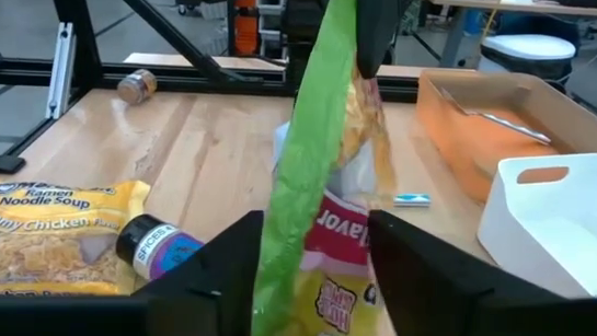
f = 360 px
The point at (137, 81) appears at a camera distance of 20.9 inches.
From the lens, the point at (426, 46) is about 133.1 inches away.
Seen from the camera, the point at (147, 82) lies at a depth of 21.5 inches.
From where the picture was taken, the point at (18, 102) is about 86.8 inches away.
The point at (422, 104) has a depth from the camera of 21.7 inches.
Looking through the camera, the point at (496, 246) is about 13.1 inches away.
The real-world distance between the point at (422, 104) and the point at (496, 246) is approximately 10.9 inches.
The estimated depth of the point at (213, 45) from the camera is 106.5 inches.
